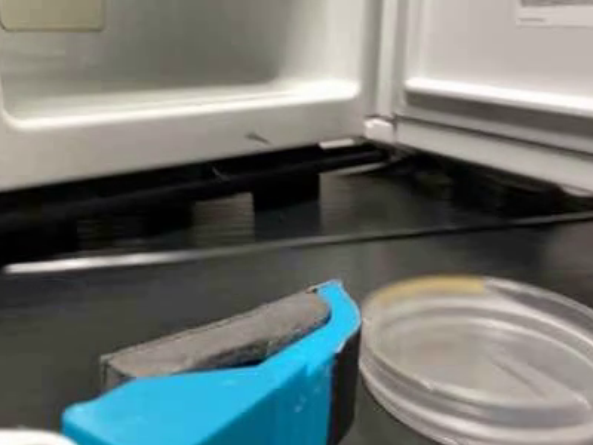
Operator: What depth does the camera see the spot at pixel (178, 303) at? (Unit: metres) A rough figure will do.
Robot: 0.32 metres
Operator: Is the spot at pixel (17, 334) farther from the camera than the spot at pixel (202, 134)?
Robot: no
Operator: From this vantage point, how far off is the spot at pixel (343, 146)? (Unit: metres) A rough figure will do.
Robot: 0.54 metres
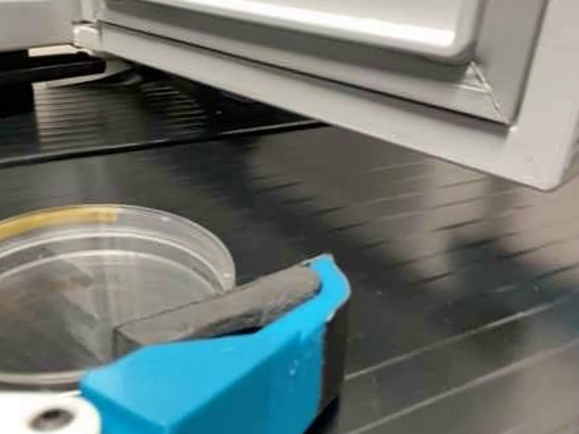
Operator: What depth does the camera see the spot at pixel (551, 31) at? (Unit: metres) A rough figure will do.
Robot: 0.20 metres
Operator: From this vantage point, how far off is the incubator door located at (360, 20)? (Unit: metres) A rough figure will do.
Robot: 0.25 metres
